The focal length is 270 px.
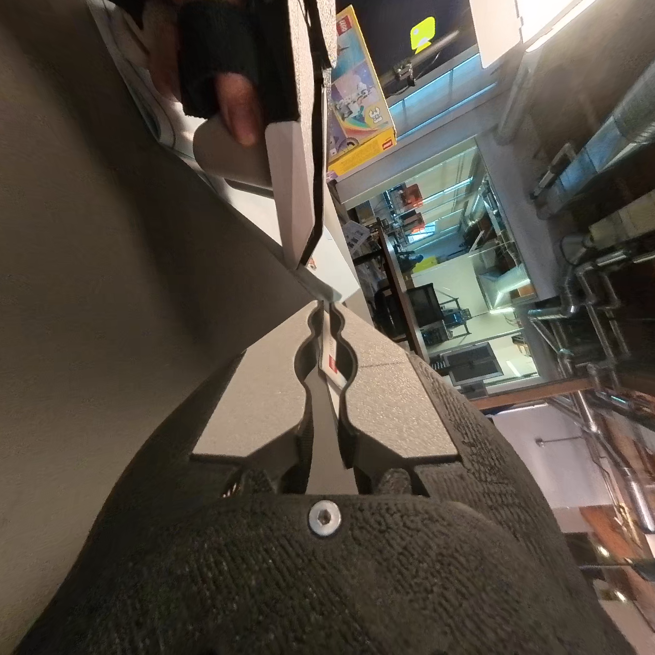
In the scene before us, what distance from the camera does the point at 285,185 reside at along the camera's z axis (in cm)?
12.4

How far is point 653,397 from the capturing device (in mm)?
3369

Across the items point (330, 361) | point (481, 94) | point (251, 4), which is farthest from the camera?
point (481, 94)

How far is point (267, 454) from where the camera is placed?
66mm

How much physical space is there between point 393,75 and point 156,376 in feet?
2.579

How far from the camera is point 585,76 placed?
9.679 ft

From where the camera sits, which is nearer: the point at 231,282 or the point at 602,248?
the point at 231,282

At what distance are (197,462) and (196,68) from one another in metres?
0.143

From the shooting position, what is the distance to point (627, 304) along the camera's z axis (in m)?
3.491

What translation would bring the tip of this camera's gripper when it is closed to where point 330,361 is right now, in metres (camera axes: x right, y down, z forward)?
(0.003, 0.046, 0.109)

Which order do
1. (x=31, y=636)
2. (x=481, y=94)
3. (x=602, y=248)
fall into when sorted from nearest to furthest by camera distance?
(x=31, y=636) → (x=602, y=248) → (x=481, y=94)

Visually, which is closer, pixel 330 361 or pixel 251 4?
pixel 251 4

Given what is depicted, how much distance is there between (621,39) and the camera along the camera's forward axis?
2.477m

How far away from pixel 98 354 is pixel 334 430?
0.182 m

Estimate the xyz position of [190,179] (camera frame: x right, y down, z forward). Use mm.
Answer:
(-84, -90, 168)

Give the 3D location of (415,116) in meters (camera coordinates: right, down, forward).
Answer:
(1.369, -3.293, 4.282)

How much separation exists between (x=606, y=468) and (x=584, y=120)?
5.340 meters

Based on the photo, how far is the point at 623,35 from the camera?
2.457 meters

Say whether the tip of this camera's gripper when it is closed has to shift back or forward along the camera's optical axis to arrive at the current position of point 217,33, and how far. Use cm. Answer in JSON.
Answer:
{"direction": "back", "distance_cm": 5.1}

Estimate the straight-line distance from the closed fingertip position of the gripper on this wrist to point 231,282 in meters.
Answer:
0.064

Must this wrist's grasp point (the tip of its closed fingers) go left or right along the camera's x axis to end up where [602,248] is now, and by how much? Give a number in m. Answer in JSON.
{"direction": "right", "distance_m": 3.171}

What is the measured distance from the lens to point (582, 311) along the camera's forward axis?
4.103 metres

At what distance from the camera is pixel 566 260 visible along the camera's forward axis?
12.600ft

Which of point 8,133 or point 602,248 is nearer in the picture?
point 8,133

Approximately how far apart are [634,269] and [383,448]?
4.822 m

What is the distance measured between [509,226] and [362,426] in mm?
5324

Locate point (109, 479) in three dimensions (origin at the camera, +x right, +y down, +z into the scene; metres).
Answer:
(-0.068, 0.047, 0.085)
